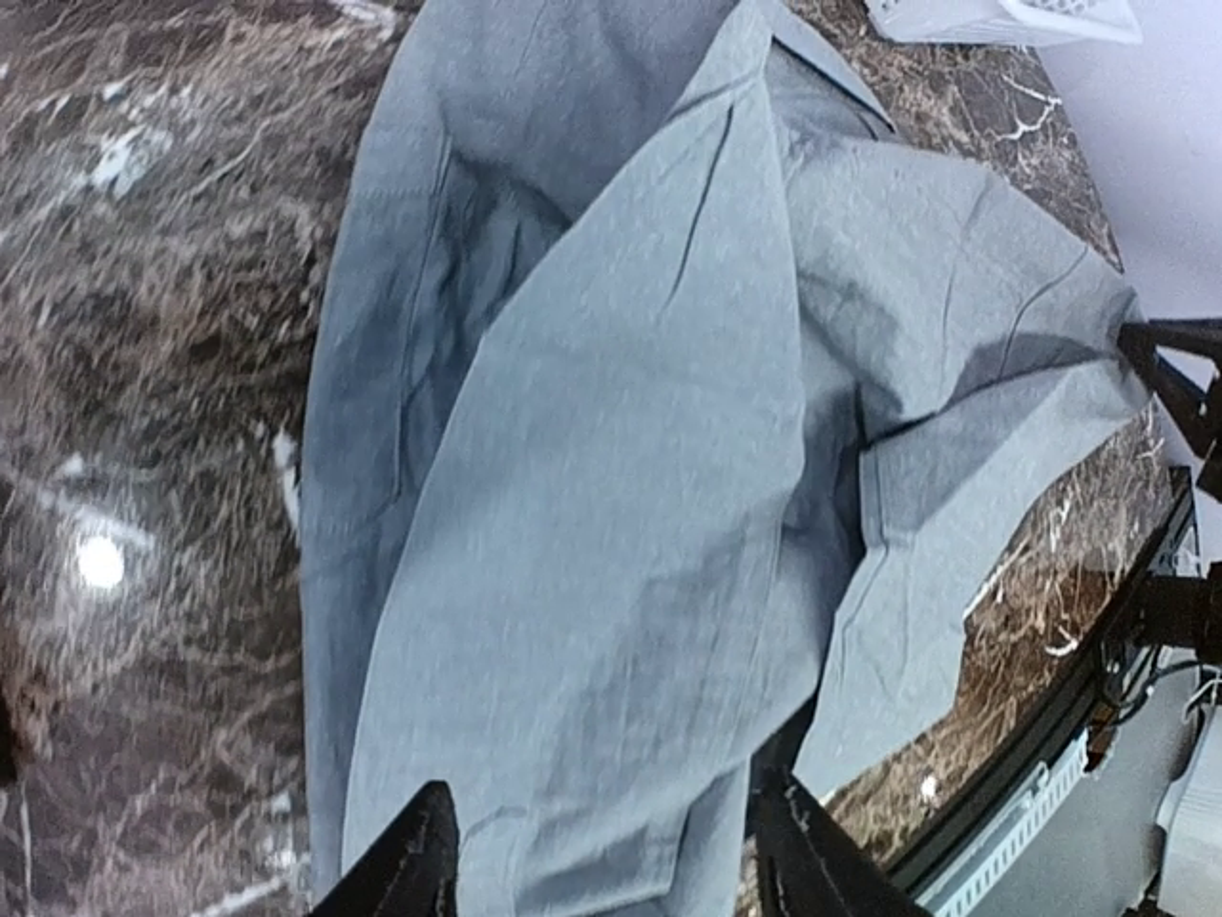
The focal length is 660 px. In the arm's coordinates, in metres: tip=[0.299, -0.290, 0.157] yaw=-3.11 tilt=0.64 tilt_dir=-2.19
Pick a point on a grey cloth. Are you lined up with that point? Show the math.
Grey cloth: pixel (701, 383)
Going straight down, the gripper lands at: (443, 643)
Gap right in the picture ≈ 0.062 m
Gap up in the picture ≈ 0.082 m
Picture right, in the arm's axes = (cos(yaw), sin(yaw)) = (cos(-3.11), sin(-3.11)) = (-1.000, -0.032)
Picture up, in the arm's axes = (-sin(yaw), cos(yaw)) = (0.032, -1.000)
Move = gap right × picture right + gap up × picture up = 0.062 × (-1.000, -0.032) + 0.082 × (0.032, -1.000) = (-0.059, -0.084) m
New position = tip + move = (0.299, -0.290) + (-0.059, -0.084) = (0.240, -0.374) m
Length of the move = √((-0.059)² + (-0.084)²) = 0.103 m
Lined up (within 0.02 m)? 0.103 ≥ 0.02, so no
